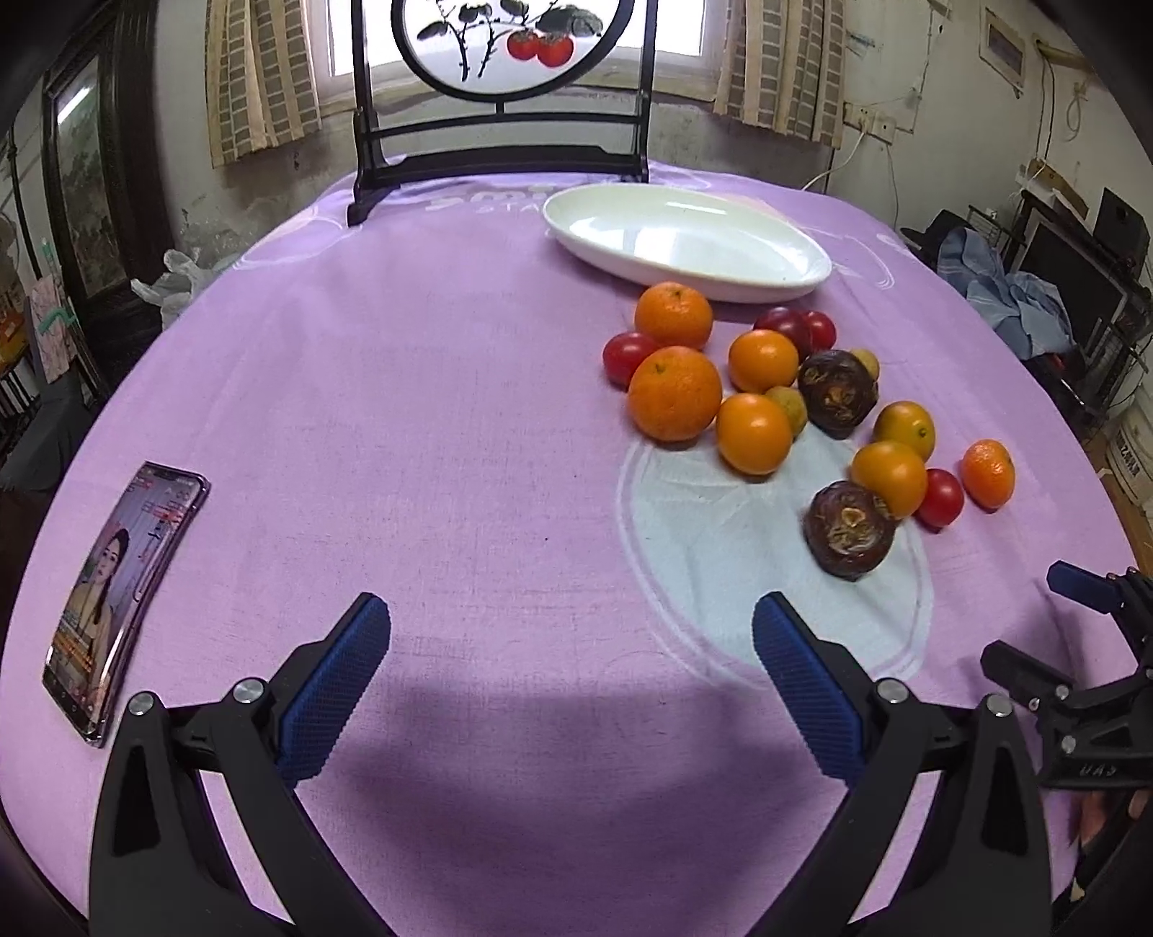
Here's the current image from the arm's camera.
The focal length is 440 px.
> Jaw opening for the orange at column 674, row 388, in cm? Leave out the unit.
4.0
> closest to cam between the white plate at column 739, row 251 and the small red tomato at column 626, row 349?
small red tomato
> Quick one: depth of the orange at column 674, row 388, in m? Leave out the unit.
0.182
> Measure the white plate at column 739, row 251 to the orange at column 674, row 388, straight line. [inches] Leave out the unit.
10.6
